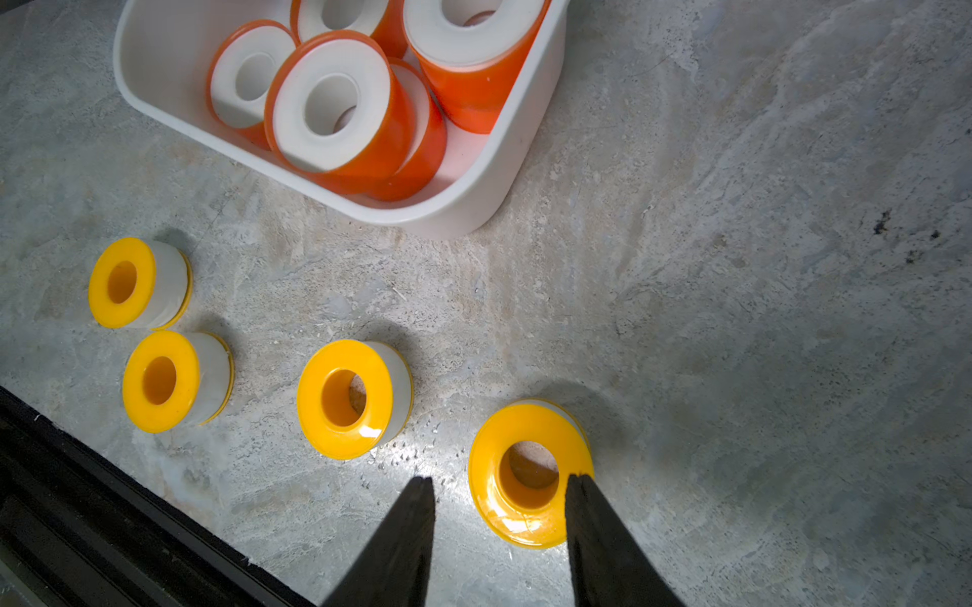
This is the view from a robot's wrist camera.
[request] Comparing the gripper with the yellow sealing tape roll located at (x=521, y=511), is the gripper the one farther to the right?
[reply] no
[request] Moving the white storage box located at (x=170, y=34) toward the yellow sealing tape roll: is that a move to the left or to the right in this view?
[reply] right
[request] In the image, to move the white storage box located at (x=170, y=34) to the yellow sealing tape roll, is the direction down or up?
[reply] down
